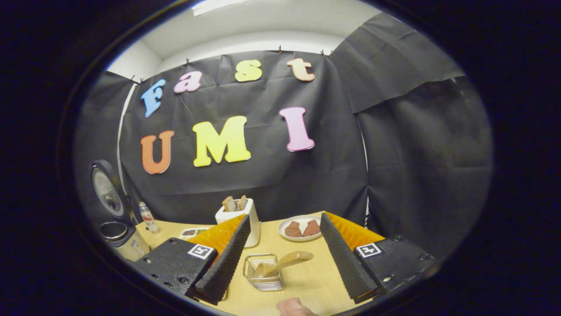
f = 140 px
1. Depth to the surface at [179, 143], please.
0.711 metres.
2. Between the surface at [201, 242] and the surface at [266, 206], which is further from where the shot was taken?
Looks like the surface at [266, 206].
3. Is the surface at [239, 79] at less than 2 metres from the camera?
Yes.
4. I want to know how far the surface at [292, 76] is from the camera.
0.852 metres, roughly.
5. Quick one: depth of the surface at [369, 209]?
It's 0.823 metres away.
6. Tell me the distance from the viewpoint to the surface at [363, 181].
0.839 metres or so.
